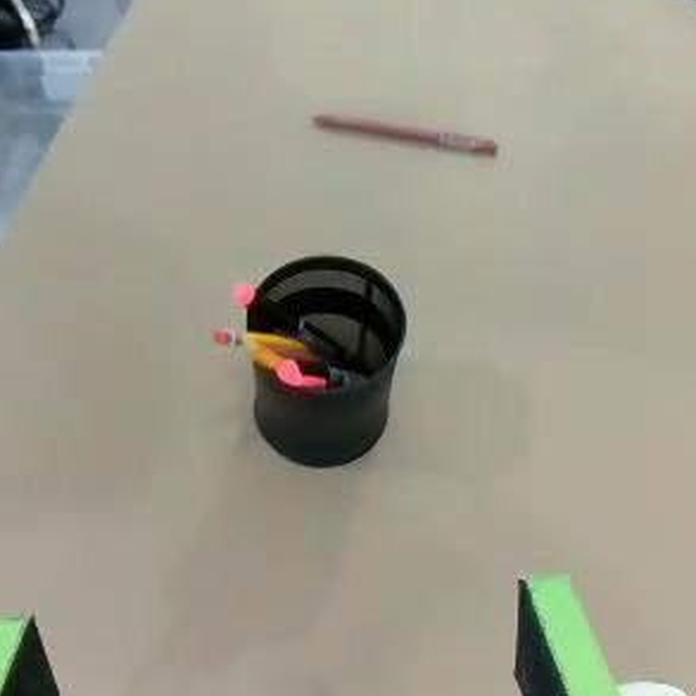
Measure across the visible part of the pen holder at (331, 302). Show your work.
Physical span ≈ 12.3 cm
Edges: (326, 257), (326, 466)
Apparent span = 466 − 257 = 209 px
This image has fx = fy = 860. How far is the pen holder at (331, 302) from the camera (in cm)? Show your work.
Distance = focal length × physical span / apparent span = 860 × 12.3 / 209 = 50.6 cm
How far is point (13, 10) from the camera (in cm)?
203.0
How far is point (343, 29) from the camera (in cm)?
68.8
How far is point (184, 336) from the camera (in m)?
0.55
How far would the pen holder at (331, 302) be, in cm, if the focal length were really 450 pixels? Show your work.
Distance = focal length × physical span / apparent span = 450 × 12.3 / 209 = 26.5 cm
